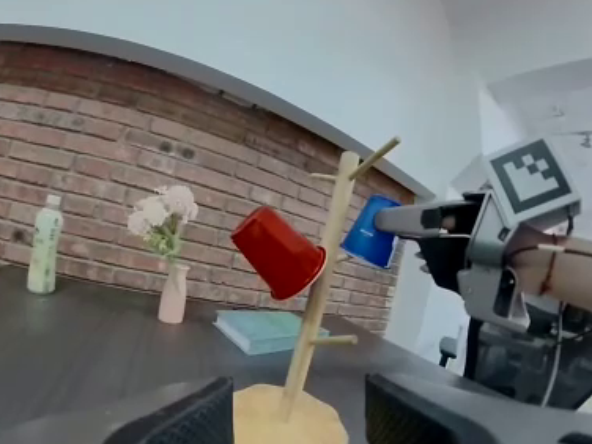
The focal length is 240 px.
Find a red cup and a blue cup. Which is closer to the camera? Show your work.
Red cup: pixel (282, 255), depth ≈ 21.0 cm
Blue cup: pixel (366, 244), depth ≈ 25.4 cm
Depths: 21.0 < 25.4
Closer to the camera: red cup
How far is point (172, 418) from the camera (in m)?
0.065
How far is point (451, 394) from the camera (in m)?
0.075
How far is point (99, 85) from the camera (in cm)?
50.7
